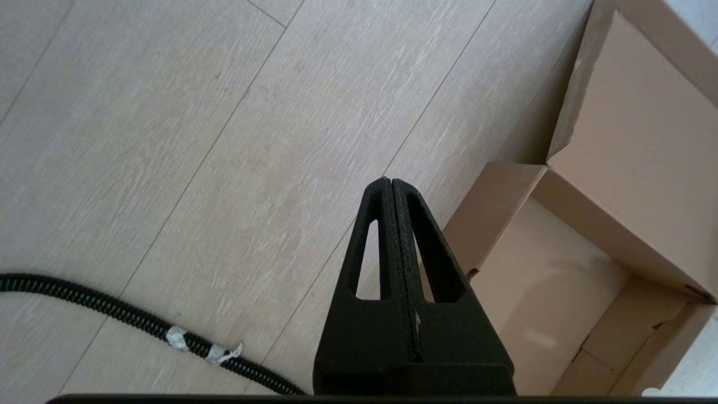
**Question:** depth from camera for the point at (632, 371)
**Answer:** 20.2 in or so.

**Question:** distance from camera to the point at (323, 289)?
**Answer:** It's 19.9 in away.

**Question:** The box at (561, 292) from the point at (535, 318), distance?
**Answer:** 2.3 in or so.

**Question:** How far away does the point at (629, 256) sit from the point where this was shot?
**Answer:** Its depth is about 20.7 in.

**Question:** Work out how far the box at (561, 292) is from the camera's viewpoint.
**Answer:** Its depth is about 22.4 in.

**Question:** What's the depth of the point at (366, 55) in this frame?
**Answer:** Around 18.5 in.

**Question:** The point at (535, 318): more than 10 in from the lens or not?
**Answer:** Yep

